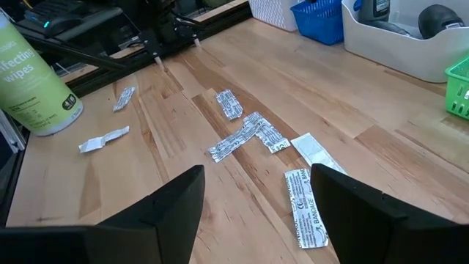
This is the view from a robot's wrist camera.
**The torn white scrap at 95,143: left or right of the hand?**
left

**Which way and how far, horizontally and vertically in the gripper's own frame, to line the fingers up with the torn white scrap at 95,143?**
left 25.4 cm, then down 10.4 cm

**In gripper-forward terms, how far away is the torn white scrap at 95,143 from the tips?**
around 27.1 cm

